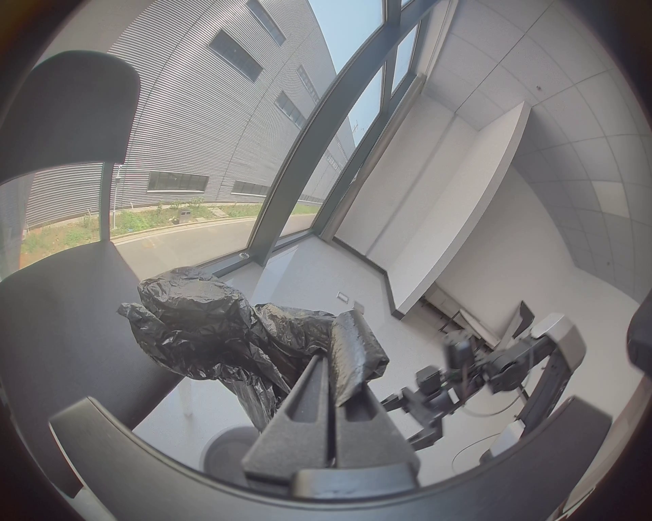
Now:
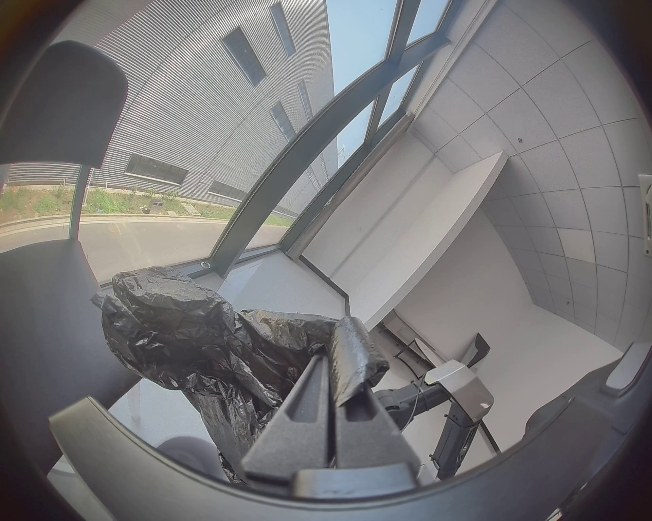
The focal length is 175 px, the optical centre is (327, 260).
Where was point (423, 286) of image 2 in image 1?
[463, 255]
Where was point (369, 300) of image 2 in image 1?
[408, 274]
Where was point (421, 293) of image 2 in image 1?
[461, 262]
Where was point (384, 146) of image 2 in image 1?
[400, 114]
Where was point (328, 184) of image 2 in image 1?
[349, 162]
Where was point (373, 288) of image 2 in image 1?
[411, 262]
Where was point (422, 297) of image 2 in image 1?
[462, 267]
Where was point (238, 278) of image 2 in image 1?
[277, 265]
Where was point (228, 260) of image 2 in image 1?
[264, 249]
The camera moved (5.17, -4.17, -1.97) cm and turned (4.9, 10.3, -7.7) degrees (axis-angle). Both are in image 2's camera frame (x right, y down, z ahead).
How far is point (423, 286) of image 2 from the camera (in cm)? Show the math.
Same point in image 1: (463, 255)
Lens distortion: too large to triangulate
Depth by eye ≈ 256.2 cm
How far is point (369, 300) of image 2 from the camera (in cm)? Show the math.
Same point in image 1: (408, 274)
Lens distortion: small
Corrected for the turn = (408, 274) rotated by (-4.9, -10.3, 7.7) degrees = (370, 296)
Parallax in y = 296 - 300 = -4 px, too small to triangulate
Depth by eye ≈ 207.0 cm
